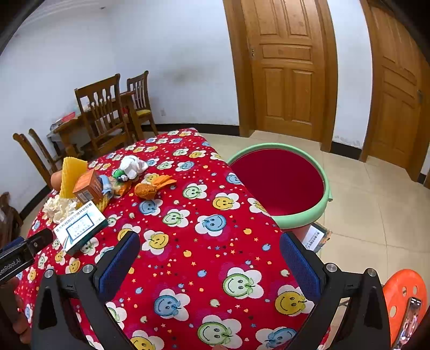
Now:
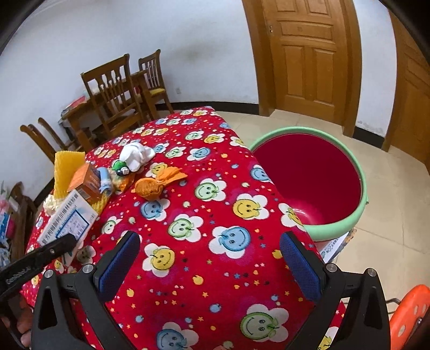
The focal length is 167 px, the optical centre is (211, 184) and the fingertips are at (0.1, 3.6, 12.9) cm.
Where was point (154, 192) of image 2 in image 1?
[152, 192]
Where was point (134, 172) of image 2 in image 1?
[131, 180]
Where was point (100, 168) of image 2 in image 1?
[102, 176]
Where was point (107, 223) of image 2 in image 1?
[108, 219]
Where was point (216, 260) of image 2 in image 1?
[201, 238]
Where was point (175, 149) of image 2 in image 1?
[164, 163]
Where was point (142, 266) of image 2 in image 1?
[142, 247]
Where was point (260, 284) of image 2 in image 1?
[235, 253]
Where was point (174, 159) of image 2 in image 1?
[165, 170]
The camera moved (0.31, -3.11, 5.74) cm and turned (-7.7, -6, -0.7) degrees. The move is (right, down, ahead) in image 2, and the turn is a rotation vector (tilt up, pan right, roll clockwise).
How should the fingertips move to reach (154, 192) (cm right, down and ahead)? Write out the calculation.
Same point in image 1: (152, 192)
Lens distortion: small
With the camera's turn undone = (152, 192) rotated by (7.7, 6, 0.7) degrees = (171, 169)
Disparity in y = 169 - 192 = -23 px
Pixels from centre = 169 - 184 = -15 px
Depth = (focal length * move down - pixels from centre * move ahead) / disparity = (167 * (-3.11) - (-15) * 5.74) / (-23) = (-519.37 - (-86.1)) / (-23) = -433.27 / (-23) = 18.8 cm
Right of the camera: about -6.6 cm
Down from the camera: about 1.0 cm
Offset = (right, down, depth) - fingertips = (-6.6, 1.0, 18.8) - (0.1, 3.6, 12.9) = (-6.7, -2.6, 5.9) cm
Between the fingers? no
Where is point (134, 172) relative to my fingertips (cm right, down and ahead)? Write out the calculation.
Same point in image 1: (131, 180)
Lens distortion: too large to triangulate
Depth: about 25.4 cm
Right of the camera: about -12.7 cm
Down from the camera: about -1.9 cm
Offset = (right, down, depth) - fingertips = (-12.7, -1.9, 25.4) - (0.1, 3.6, 12.9) = (-12.8, -5.5, 12.5) cm
Between the fingers? no
